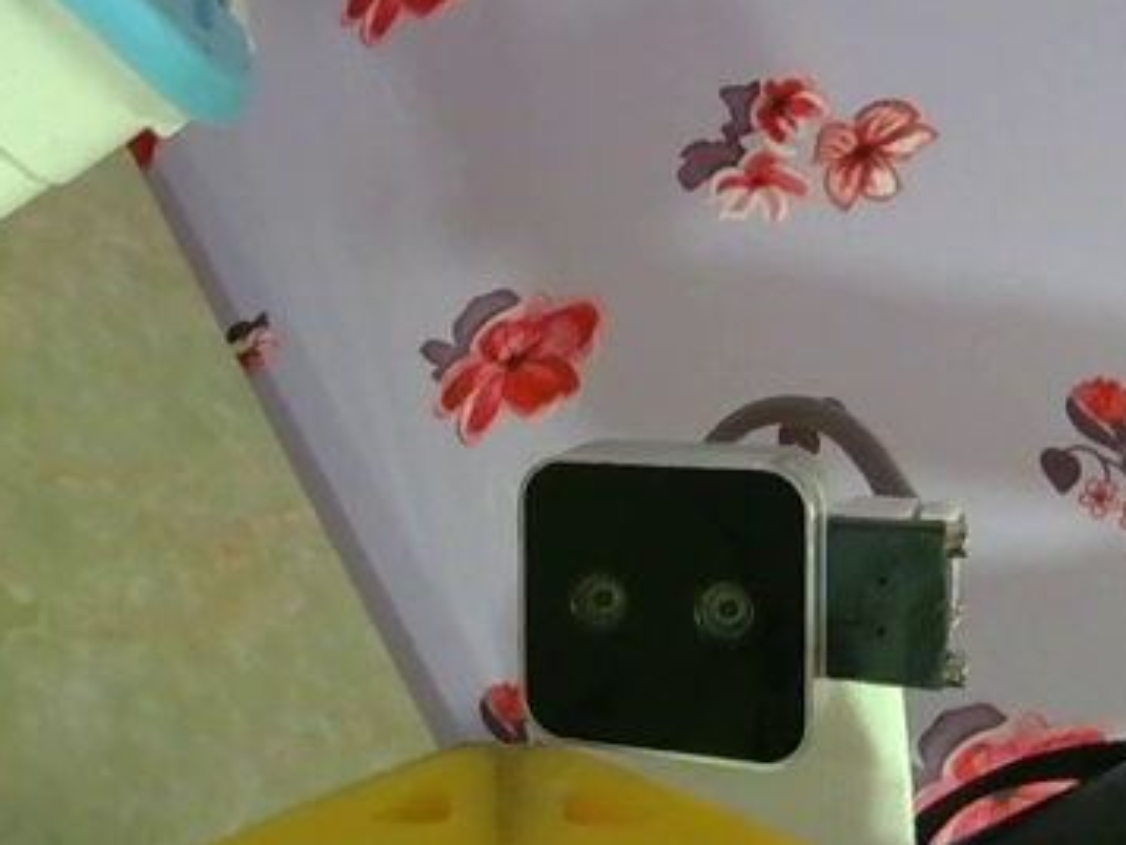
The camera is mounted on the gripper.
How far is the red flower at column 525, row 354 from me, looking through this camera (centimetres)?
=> approximately 76.6 cm
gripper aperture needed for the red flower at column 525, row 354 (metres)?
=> approximately 0.066 m
